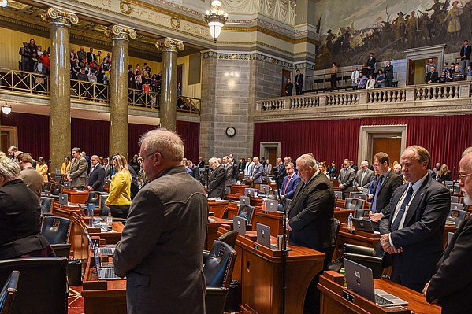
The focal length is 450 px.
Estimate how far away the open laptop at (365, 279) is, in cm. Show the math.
Opposite edges: (343, 270), (408, 304)
True size ~ 37.2 cm
Size in pixels = sqrt((408 - 343)**2 + (304 - 270)**2) = 73 px
Depth = focal length * true size / size in pixels = 450 * 37.2 / 73 = 229.3 cm
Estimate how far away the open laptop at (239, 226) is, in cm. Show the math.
Opposite edges: (239, 216), (239, 234)
True size ~ 17.5 cm
Size in pixels = 234 - 216 = 18 px
Depth = focal length * true size / size in pixels = 450 * 17.5 / 18 = 437.5 cm
